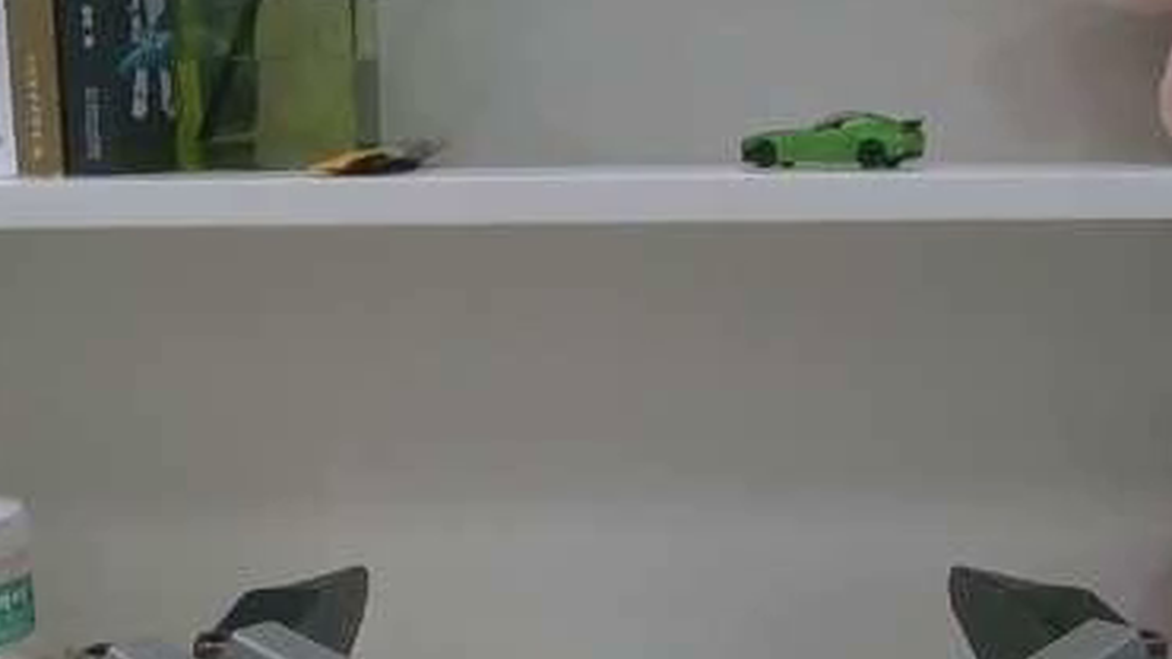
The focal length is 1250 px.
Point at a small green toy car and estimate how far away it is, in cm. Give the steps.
Pixel: (869, 144)
Edge pixels: (745, 140), (923, 140)
Size in the image = 923 - 745 = 178 px
True size ≈ 7.9 cm
Distance = focal length · true size / size in the image = 1250 · 7.9 / 178 = 55.5 cm
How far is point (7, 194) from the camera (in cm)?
48.4
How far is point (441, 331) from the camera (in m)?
0.732
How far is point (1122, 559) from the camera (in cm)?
75.7
